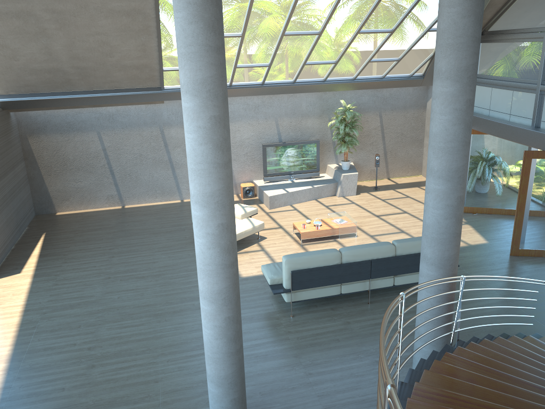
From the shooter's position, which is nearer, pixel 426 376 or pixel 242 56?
pixel 426 376

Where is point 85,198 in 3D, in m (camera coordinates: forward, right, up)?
(12.06, -4.77, 0.16)

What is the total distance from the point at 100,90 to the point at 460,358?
8944mm

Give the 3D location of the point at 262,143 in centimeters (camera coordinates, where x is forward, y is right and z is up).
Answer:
(1274, -27, 165)

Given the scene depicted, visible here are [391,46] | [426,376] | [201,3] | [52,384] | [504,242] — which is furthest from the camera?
[391,46]

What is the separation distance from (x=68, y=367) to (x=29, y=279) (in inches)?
121

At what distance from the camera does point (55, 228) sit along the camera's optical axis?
429 inches

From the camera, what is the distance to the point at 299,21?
8610 mm

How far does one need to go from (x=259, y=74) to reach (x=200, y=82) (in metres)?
7.18

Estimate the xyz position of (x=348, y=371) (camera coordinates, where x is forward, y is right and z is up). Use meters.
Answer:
(5.78, 0.93, -2.05)

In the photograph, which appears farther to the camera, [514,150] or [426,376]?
[514,150]

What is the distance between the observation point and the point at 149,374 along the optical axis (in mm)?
5866

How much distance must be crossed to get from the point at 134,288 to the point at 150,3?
4669 mm

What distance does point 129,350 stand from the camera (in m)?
6.34

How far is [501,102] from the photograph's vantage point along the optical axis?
9.58 m

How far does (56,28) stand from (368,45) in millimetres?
6001

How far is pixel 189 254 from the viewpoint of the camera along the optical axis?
30.5ft

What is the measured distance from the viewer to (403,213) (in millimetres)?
11086

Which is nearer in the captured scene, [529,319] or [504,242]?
[529,319]

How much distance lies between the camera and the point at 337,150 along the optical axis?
40.8ft

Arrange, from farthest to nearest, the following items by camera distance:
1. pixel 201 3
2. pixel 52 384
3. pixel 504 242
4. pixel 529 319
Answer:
pixel 504 242
pixel 529 319
pixel 52 384
pixel 201 3

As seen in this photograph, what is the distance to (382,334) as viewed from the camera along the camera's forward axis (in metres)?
2.09

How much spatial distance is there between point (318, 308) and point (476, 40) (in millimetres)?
4448
